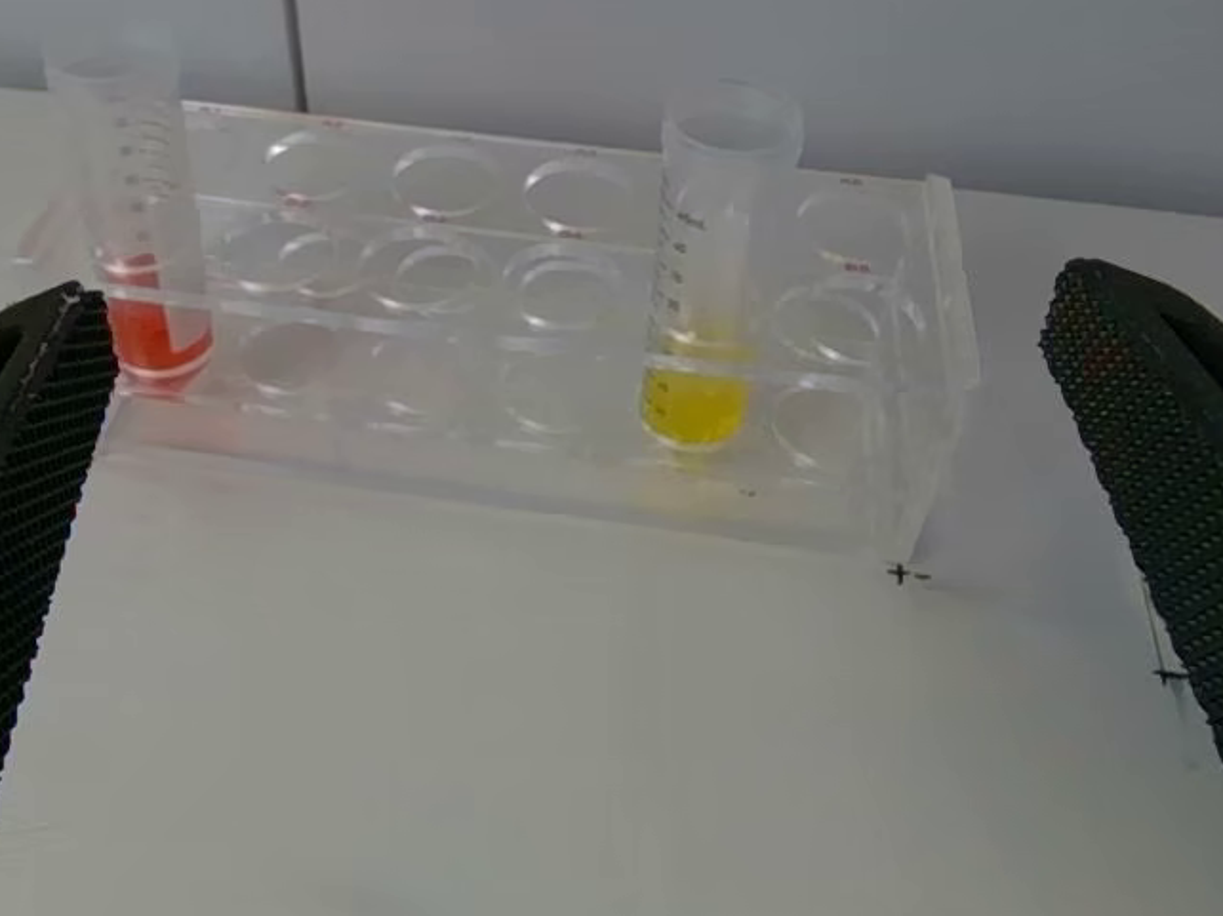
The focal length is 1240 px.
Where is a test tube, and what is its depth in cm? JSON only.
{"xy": [732, 130], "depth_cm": 28.3}
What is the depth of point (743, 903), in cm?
27.2
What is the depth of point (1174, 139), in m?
0.448
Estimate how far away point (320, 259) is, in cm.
33.9
